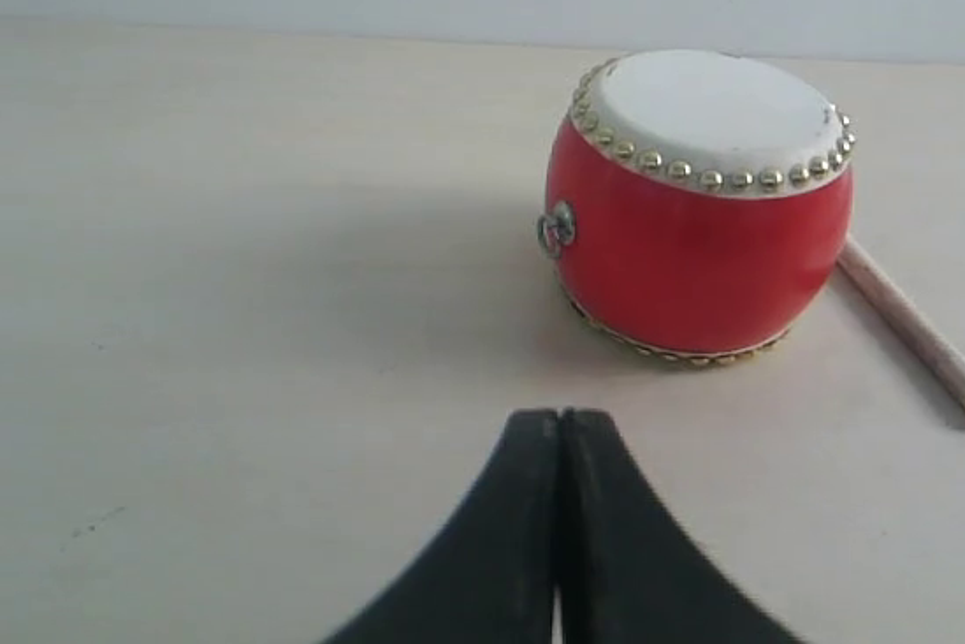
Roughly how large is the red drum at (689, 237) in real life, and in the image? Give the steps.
Physical size: about 14.8 cm
Endpoints: (666, 357), (726, 55)
Size in pixels = sqrt((726 - 666)^2 + (357 - 55)^2) = 308 px
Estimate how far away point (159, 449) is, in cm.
33.6
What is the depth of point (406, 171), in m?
0.520
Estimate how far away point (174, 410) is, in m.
0.352
